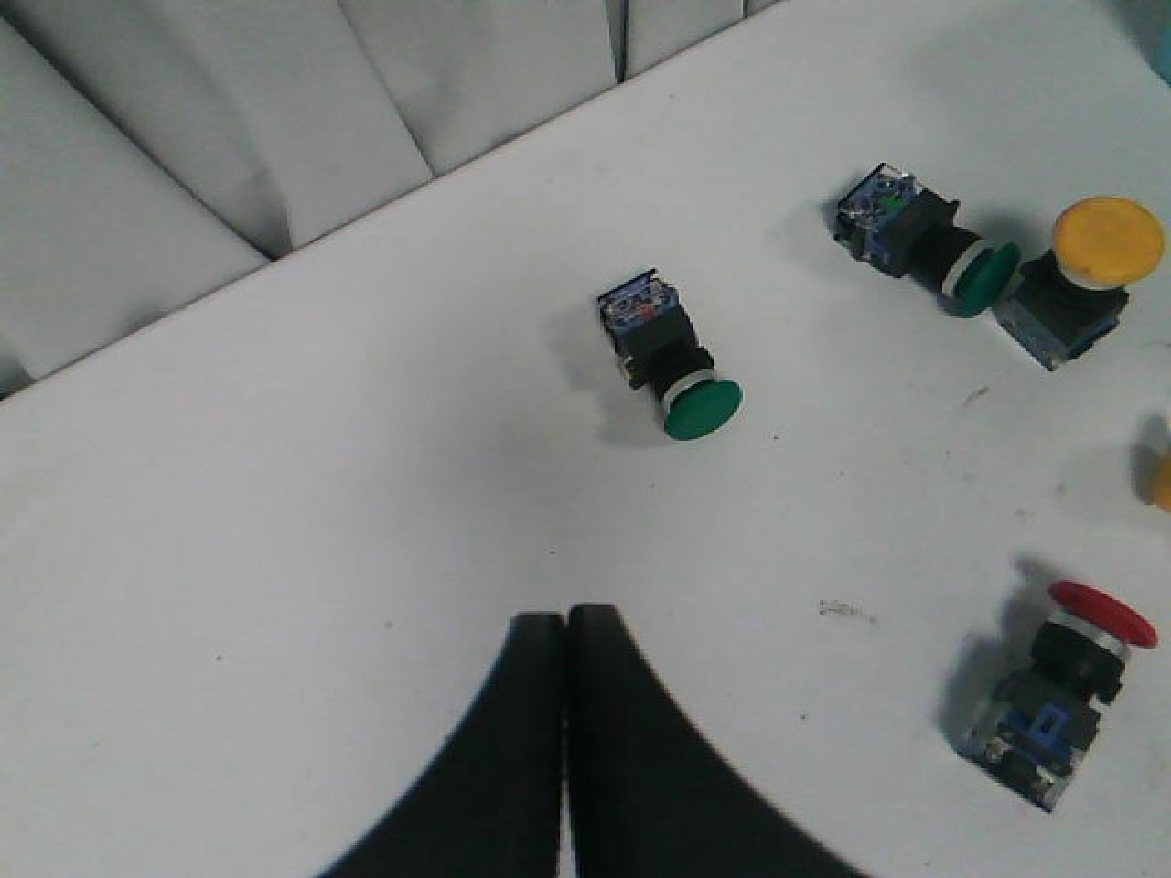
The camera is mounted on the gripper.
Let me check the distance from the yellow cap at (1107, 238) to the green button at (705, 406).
approximately 16.9 centimetres
